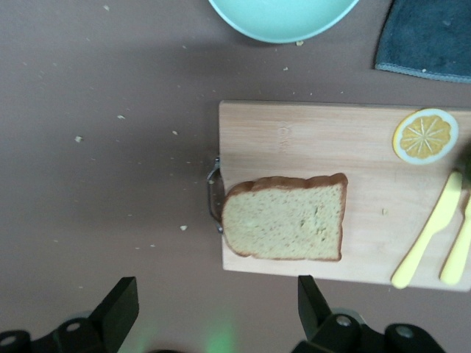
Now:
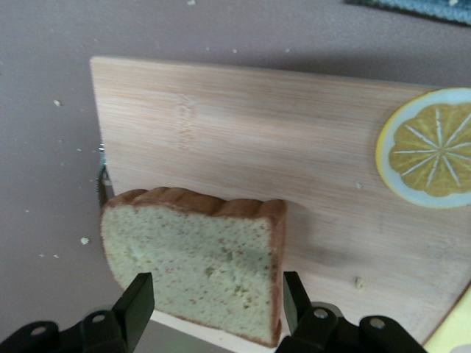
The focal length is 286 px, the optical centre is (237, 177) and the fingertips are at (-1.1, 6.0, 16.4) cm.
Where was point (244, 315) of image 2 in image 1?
[321, 245]
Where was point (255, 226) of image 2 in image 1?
[333, 189]
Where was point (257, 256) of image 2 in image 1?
[333, 206]
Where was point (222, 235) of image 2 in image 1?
[312, 198]
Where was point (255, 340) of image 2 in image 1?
[327, 259]
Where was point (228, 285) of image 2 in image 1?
[312, 229]
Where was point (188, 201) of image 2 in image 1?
[289, 182]
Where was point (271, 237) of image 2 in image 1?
[341, 194]
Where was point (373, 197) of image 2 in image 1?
[391, 164]
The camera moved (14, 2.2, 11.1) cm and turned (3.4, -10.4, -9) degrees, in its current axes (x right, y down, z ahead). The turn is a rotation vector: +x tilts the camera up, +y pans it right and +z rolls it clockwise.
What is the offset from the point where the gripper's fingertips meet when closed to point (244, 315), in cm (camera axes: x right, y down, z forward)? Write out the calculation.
Match in image 1: (321, 245)
Lens distortion: small
Corrected for the turn = (321, 245) rotated by (-3.4, 10.4, 9) degrees = (369, 287)
Shift in x = 369 - 244 = 125 px
Pixels from centre = 369 - 237 = 132 px
Depth = (focal length * move right - pixels from centre * move ahead) / shift = (286 * 14 - 132 * 11.1) / 125 = (4004 - 1465.2) / 125 = 2538.8 / 125 = 20.3 cm
Right of the camera = (x - centre x) * depth / focal length = (244 - 237) * 20.3 / 286 = 0.5 cm
Down from the camera = (y - centre y) * depth / focal length = (315 - 177) * 20.3 / 286 = 9.8 cm
Offset = (right, down, depth) - fingertips = (0.5, 9.8, 20.3) - (-1.1, 6.0, 16.4) = (1.6, 3.8, 3.9) cm
Between the fingers? no
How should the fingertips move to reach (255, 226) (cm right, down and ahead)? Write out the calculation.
Match in image 1: (333, 189)
Lens distortion: small
Corrected for the turn = (333, 189) rotated by (-3.4, 10.4, 9) degrees = (391, 228)
Shift in x = 391 - 255 = 136 px
Pixels from centre = 391 - 237 = 154 px
Depth = (focal length * move right - pixels from centre * move ahead) / shift = (286 * 14 - 154 * 11.1) / 136 = (4004 - 1709.4) / 136 = 2294.6 / 136 = 16.9 cm
Right of the camera = (x - centre x) * depth / focal length = (255 - 237) * 16.9 / 286 = 1.1 cm
Down from the camera = (y - centre y) * depth / focal length = (226 - 177) * 16.9 / 286 = 2.9 cm
Offset = (right, down, depth) - fingertips = (1.1, 2.9, 16.9) - (-1.1, 6.0, 16.4) = (2.2, -3.1, 0.5) cm
Between the fingers? no
